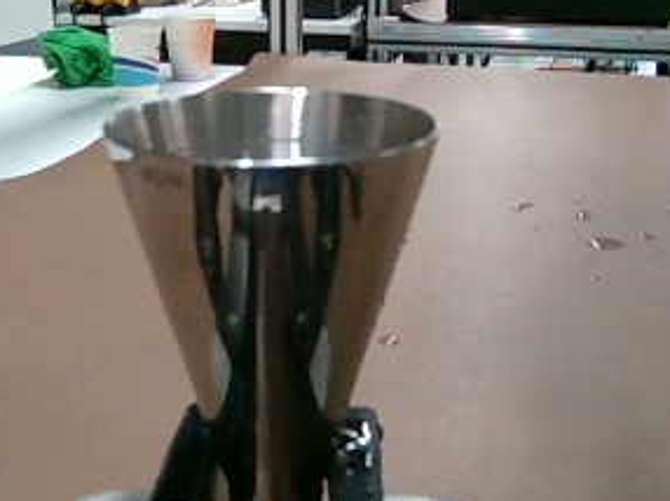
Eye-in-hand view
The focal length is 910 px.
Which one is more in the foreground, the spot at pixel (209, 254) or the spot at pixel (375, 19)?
The spot at pixel (209, 254) is nearer the lens.

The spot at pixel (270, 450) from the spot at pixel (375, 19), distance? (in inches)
Approximately 71.4 in.

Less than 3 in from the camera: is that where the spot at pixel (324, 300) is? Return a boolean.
False

